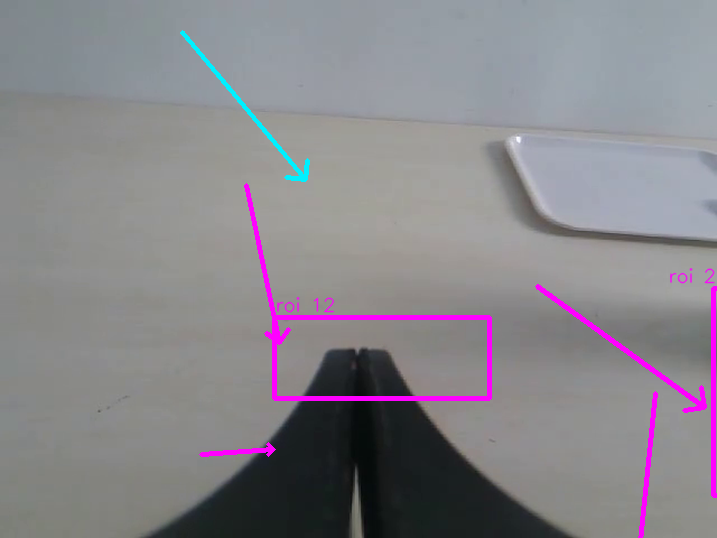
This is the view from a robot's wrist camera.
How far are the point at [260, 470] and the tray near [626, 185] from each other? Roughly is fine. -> Approx. 60 cm.
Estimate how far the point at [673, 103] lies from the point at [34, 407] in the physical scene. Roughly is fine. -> Approx. 73 cm.
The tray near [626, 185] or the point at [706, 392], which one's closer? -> The point at [706, 392].
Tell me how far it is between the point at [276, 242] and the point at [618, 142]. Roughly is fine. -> Approx. 44 cm.
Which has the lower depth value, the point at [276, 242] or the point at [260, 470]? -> The point at [260, 470].
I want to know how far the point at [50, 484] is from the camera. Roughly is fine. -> Approx. 28 cm.
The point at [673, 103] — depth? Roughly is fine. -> Approx. 68 cm.
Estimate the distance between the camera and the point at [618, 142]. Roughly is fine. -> Approx. 65 cm.
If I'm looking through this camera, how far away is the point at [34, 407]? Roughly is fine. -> Approx. 31 cm.
